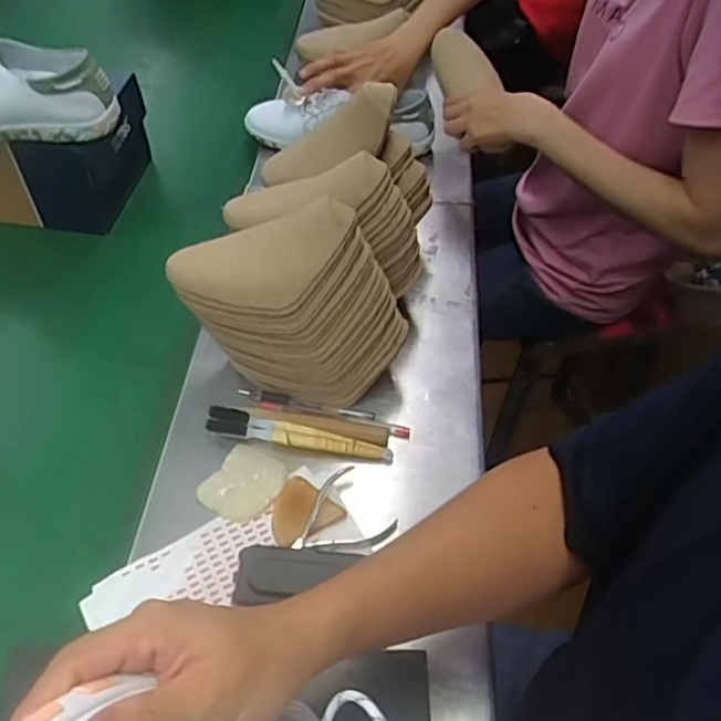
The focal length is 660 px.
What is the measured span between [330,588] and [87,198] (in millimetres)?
609

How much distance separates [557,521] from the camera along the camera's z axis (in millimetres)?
399

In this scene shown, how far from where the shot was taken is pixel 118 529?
566mm

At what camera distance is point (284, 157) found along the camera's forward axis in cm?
68.6

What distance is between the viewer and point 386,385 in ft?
2.131

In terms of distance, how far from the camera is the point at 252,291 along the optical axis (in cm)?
53.6

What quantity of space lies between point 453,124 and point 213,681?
0.673 meters

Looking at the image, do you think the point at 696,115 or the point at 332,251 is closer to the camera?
the point at 332,251

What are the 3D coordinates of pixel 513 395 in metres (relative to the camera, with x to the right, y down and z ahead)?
(0.253, 0.058, 1.085)

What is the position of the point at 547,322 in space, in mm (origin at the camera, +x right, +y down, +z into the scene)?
(270, -55, 946)

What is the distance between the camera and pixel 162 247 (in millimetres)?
806

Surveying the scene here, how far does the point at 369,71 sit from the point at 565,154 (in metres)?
0.296

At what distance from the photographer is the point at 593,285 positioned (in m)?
0.874

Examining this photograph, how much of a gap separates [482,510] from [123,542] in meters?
0.322

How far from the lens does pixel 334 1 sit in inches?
41.33

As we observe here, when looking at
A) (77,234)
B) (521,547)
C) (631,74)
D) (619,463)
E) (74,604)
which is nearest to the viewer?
(619,463)

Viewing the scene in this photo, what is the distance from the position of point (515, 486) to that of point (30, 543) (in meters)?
0.411

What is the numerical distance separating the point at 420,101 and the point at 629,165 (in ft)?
0.933

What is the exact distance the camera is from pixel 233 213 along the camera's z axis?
0.651 metres

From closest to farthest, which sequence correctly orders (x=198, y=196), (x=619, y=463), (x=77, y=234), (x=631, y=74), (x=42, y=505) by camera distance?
(x=619, y=463), (x=42, y=505), (x=631, y=74), (x=77, y=234), (x=198, y=196)

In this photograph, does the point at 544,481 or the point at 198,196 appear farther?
the point at 198,196

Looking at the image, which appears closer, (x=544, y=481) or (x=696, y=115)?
(x=544, y=481)

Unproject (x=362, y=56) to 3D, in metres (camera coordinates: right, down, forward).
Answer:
(0.002, -0.393, 0.851)
